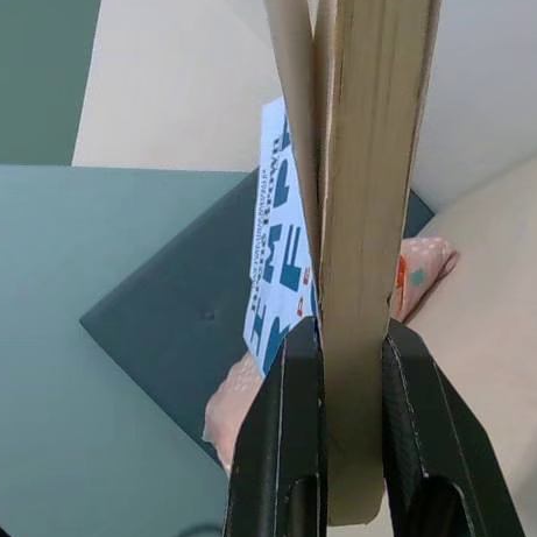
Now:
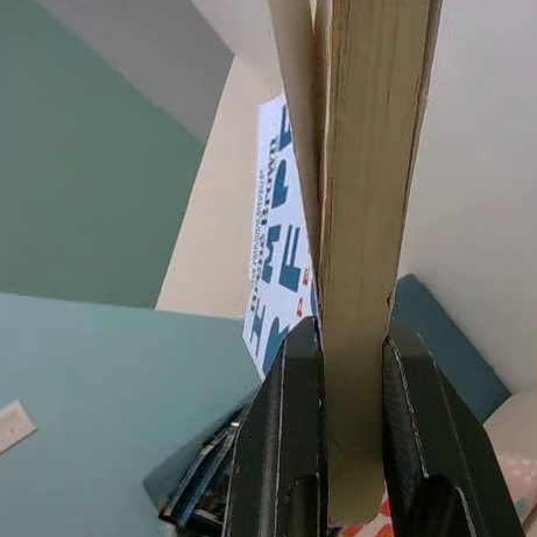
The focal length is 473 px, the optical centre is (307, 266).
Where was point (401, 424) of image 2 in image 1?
on the gripper
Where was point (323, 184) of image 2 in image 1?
on the gripper
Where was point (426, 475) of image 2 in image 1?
on the gripper
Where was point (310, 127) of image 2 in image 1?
on the gripper
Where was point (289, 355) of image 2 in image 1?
on the gripper
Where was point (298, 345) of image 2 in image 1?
on the gripper
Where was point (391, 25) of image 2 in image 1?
moved
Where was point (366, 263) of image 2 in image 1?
moved
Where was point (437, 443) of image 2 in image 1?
on the gripper
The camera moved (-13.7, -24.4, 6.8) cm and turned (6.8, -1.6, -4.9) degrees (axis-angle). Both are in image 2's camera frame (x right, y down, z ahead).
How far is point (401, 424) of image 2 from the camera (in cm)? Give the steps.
Same point in image 1: it moves with the camera, so can't triangulate
Depth ≈ 7.8 cm
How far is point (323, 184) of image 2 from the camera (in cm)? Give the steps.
Same point in image 1: it moves with the camera, so can't triangulate
Depth ≈ 8.1 cm
